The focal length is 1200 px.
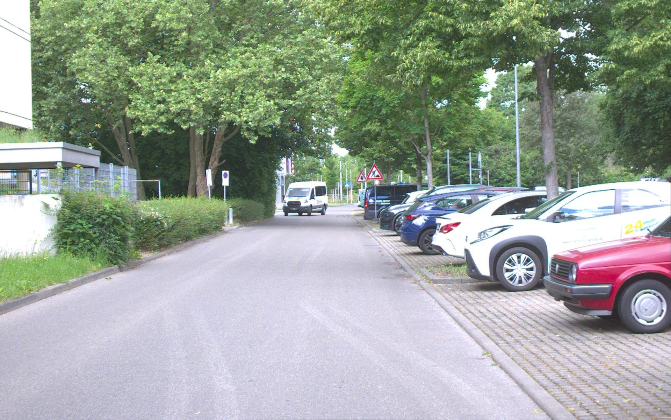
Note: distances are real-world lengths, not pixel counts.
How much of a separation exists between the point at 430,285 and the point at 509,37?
14.1 feet

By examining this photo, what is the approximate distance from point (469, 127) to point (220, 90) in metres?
11.1

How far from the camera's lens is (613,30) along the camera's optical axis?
21.3 metres

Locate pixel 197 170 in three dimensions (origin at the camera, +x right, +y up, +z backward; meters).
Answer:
(-7.37, 1.88, -64.87)

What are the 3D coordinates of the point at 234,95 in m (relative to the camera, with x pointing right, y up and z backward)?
(-4.41, 4.90, -53.55)

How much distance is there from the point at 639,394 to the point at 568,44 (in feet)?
37.6

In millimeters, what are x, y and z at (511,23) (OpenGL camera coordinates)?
(2717, 2748, -18262)

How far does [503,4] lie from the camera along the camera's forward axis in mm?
18781

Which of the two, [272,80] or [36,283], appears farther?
[272,80]

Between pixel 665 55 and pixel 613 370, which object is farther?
pixel 665 55

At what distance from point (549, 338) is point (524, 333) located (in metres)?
0.48

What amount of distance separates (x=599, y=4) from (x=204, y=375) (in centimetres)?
1177

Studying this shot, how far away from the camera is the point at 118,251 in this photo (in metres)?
23.3

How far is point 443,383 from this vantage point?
9.76m

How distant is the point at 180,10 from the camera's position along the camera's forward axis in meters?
53.0

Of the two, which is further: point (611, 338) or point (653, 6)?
point (653, 6)

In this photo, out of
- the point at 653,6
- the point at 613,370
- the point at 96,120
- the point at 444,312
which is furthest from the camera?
the point at 96,120

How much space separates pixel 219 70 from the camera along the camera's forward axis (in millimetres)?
53037

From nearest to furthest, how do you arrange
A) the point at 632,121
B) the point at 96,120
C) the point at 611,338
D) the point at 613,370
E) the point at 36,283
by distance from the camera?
the point at 613,370 → the point at 611,338 → the point at 36,283 → the point at 632,121 → the point at 96,120

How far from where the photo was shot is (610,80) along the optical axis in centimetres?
1993

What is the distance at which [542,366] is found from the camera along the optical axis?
34.1 ft

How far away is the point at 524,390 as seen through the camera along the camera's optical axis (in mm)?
9455

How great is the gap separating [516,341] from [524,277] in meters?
5.18
